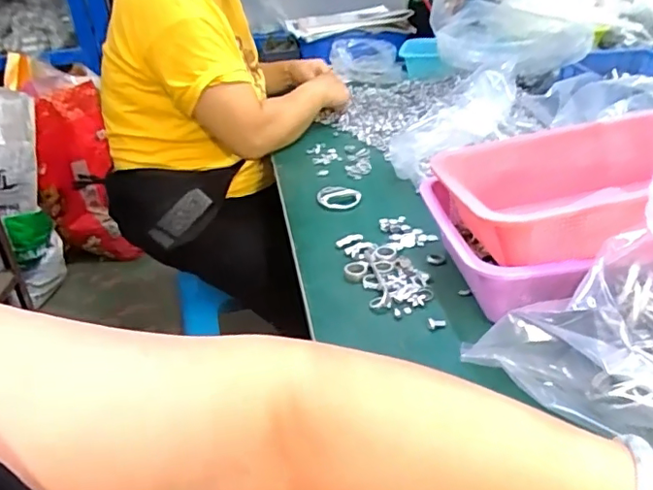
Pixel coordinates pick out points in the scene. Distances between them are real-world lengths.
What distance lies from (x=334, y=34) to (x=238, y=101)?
62.1 cm

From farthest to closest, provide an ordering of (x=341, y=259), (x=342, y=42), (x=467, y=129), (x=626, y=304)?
(x=342, y=42) > (x=467, y=129) > (x=341, y=259) > (x=626, y=304)

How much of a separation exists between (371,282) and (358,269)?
26mm

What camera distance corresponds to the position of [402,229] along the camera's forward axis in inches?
27.48

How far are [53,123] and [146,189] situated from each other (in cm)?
104.1

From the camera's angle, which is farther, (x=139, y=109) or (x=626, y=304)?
(x=139, y=109)

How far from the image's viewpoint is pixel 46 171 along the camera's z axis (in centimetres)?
190.5

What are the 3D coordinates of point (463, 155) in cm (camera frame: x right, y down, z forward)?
(15.3, -9.9, 61.8)

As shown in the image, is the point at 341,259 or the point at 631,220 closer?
the point at 631,220

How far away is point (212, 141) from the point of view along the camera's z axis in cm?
100.7

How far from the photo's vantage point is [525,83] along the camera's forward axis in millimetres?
1132

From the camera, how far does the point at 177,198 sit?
3.290 ft

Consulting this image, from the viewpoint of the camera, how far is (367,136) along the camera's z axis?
1019 millimetres

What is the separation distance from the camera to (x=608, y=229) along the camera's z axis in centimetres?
44.8

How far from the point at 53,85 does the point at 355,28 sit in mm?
1002

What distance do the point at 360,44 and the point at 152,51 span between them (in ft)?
2.261

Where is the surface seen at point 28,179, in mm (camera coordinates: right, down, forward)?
(-853, -186, 1667)

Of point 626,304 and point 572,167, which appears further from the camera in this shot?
point 572,167

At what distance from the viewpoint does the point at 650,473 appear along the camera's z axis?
0.241m

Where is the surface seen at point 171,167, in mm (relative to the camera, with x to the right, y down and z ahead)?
(-280, -140, 1037)

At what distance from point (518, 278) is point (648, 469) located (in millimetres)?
240

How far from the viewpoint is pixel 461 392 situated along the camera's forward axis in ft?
0.899

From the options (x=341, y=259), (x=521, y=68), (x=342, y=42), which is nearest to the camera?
(x=341, y=259)
